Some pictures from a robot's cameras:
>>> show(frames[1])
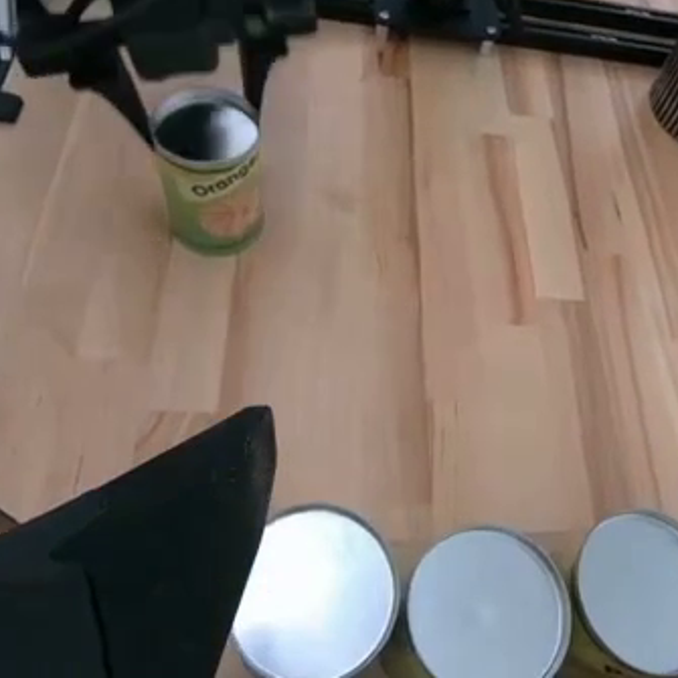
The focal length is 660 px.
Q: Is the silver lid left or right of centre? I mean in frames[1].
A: right
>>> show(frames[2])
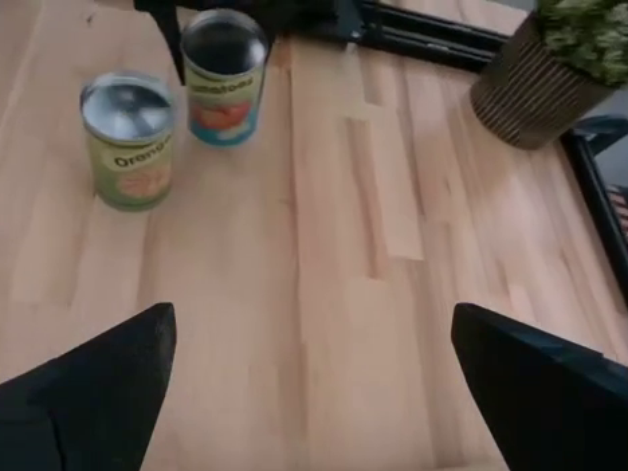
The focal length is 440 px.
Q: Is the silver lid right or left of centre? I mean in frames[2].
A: left
